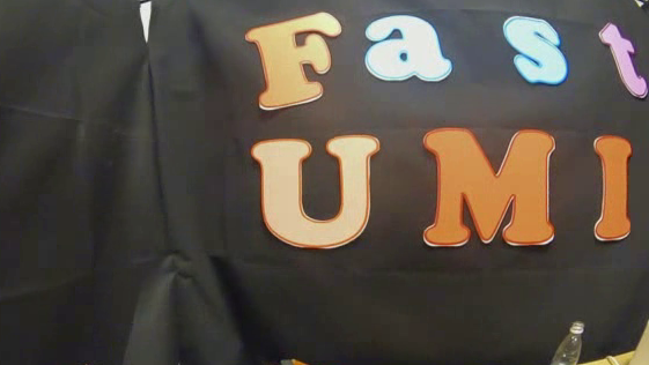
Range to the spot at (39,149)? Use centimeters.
Estimated at 55.8 cm.

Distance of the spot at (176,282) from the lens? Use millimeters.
Its depth is about 973 mm.

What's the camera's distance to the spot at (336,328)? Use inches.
36.6 in or so.

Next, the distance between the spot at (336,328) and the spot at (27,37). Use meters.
Roughly 1.098 m.

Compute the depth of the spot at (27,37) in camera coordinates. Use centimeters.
Depth: 53.0 cm.

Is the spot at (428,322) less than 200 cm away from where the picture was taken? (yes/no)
Yes.

